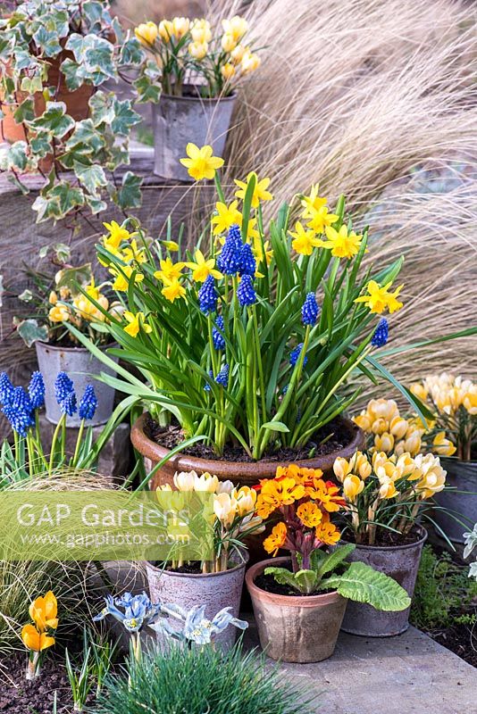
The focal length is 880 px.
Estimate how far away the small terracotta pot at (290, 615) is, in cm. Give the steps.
Edge pixels: (286, 557), (286, 663)
Actual span ~ 21.8 cm
Span in pixels = 663 - 557 = 106 px
Distance = focal length * actual span / span in pixels = 880 * 21.8 / 106 = 181.0 cm
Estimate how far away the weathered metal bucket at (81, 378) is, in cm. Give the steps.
Edge pixels: (74, 347), (74, 428)
Actual span ~ 24.1 cm
Span in pixels = 428 - 347 = 81 px
Distance = focal length * actual span / span in pixels = 880 * 24.1 / 81 = 261.8 cm
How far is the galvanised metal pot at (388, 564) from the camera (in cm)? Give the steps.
Edge pixels: (416, 525), (393, 636)
Actual span ~ 25.4 cm
Span in pixels = sqrt((416 - 393)**2 + (636 - 525)**2) = 113 px
Distance = focal length * actual span / span in pixels = 880 * 25.4 / 113 = 197.8 cm
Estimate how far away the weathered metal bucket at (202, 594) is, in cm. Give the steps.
Edge pixels: (233, 552), (233, 646)
Actual span ~ 19.2 cm
Span in pixels = 646 - 552 = 94 px
Distance = focal length * actual span / span in pixels = 880 * 19.2 / 94 = 179.7 cm
